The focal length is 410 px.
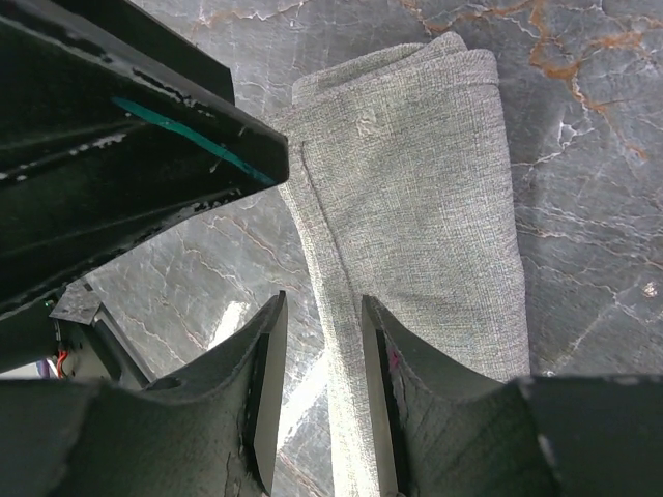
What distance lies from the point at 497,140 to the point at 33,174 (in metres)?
0.124

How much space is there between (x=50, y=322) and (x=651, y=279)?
1.380 feet

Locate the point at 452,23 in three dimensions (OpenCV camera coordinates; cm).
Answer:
(4.6, -8.5, 15.0)

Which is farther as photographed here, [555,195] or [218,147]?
[555,195]

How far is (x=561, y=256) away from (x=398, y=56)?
0.089m

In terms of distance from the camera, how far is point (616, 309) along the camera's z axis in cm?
13.5

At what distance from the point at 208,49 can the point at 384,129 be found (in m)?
0.141

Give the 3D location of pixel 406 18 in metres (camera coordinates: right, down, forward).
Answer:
(0.031, -0.092, 0.159)

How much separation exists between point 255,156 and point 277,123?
0.059 meters

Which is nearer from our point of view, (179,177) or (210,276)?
(179,177)

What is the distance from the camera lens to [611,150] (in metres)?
0.129

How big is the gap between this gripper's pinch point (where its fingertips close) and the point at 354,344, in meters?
0.026

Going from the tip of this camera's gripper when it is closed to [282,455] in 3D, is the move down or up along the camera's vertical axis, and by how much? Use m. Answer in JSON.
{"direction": "down", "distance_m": 0.102}

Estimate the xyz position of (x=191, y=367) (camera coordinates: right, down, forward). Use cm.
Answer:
(-2.9, 2.5, 8.6)

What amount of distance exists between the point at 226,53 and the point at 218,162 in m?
0.153

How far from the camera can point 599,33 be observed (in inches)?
4.96

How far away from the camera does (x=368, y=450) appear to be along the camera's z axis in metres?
0.172

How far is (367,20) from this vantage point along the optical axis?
0.169 meters

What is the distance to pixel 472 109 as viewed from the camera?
0.128 m

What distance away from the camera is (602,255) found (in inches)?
5.29

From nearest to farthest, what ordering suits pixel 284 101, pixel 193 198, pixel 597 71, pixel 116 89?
1. pixel 116 89
2. pixel 193 198
3. pixel 597 71
4. pixel 284 101

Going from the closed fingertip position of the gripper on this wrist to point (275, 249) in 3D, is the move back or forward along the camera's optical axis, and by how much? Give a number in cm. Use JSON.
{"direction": "forward", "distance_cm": 7.0}

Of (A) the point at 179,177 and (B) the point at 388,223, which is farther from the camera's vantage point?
(B) the point at 388,223

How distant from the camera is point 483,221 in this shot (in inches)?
5.28

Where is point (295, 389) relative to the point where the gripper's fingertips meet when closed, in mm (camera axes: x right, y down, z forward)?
(-17, 58, 77)

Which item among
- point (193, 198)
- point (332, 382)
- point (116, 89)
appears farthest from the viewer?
point (332, 382)

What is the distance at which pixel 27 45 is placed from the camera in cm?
6.4
